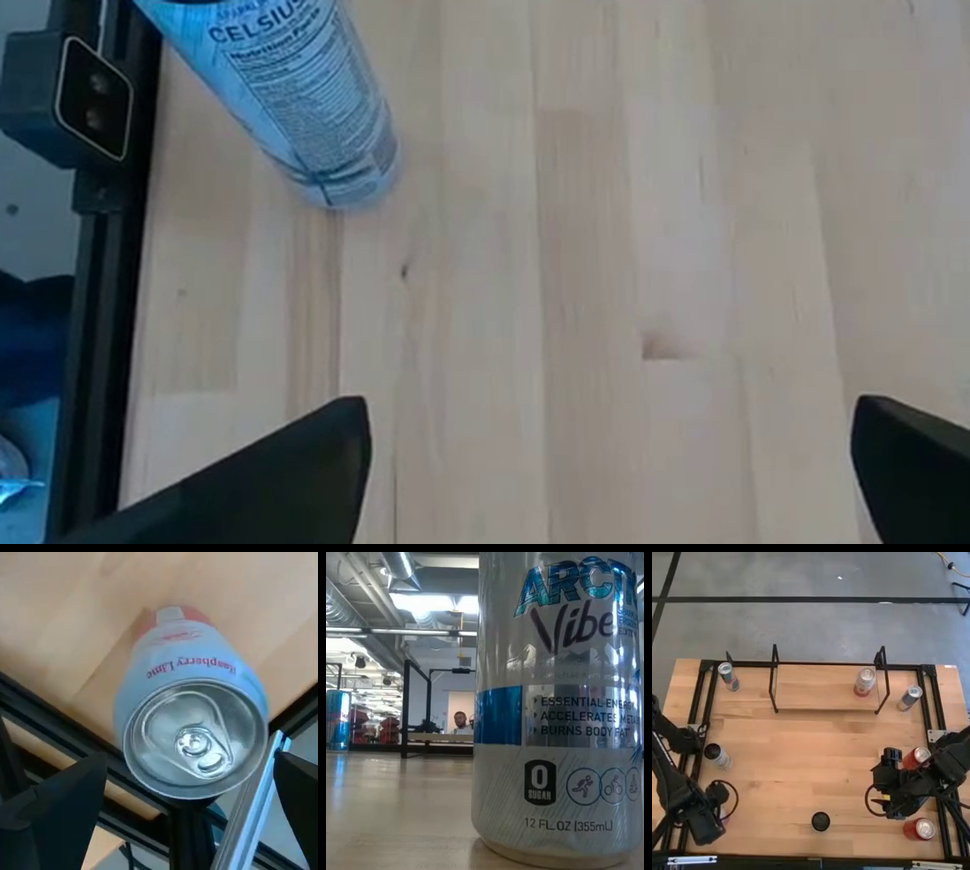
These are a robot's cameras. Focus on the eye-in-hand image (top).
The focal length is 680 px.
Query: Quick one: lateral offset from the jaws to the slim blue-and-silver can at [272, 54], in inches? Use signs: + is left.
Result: 3.7
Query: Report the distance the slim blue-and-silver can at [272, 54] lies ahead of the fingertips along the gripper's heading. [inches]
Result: 4.7
